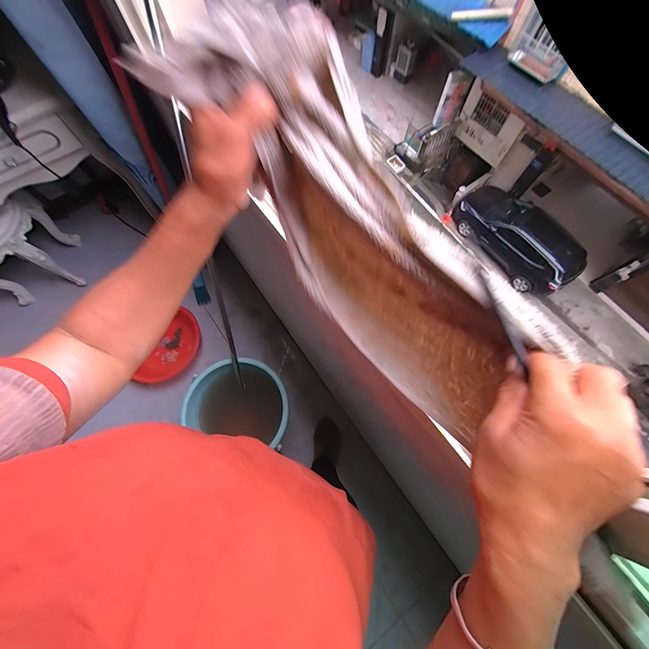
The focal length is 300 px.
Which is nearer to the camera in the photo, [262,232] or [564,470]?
[564,470]

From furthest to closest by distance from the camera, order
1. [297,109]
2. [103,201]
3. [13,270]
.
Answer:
[103,201], [13,270], [297,109]

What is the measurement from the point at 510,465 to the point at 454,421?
0.118 m

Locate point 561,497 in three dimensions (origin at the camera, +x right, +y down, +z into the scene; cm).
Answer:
(13.3, 9.7, 17.4)

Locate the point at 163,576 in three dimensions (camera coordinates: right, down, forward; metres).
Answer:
(-0.091, 0.141, 0.173)

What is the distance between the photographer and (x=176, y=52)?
0.665 ft

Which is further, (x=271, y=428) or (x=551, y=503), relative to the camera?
(x=271, y=428)

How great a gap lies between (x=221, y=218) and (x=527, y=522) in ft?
1.069

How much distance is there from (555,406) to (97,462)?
311 mm

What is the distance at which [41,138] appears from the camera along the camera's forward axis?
90.3 cm

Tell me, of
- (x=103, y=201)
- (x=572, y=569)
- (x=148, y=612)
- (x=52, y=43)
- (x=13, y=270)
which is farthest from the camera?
(x=103, y=201)

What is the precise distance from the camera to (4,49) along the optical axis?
3.038 ft

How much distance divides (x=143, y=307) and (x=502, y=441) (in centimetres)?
32.6

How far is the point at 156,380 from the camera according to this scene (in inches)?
48.19

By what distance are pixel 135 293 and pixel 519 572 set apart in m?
0.363

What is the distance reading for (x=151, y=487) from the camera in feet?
0.718

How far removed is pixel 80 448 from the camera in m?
0.229

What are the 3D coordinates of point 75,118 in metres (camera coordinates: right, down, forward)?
(-0.767, -0.636, 0.882)

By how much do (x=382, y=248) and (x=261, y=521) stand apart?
23.8 cm

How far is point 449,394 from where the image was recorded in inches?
11.89

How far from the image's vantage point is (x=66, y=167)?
38.95 inches

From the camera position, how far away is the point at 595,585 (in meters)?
0.205

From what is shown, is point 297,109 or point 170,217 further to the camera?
point 170,217
